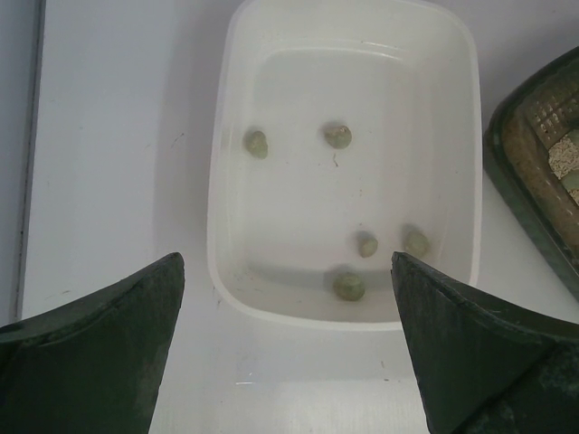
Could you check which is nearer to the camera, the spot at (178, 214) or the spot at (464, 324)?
The spot at (464, 324).

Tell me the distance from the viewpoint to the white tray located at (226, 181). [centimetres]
About 38.8 cm.

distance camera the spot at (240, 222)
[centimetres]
About 42.4 cm.

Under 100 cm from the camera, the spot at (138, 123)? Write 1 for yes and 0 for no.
1

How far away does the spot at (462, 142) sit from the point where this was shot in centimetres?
About 39.1 cm.

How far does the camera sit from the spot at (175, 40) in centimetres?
About 45.4 cm.

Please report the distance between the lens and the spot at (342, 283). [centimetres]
About 40.7 cm.

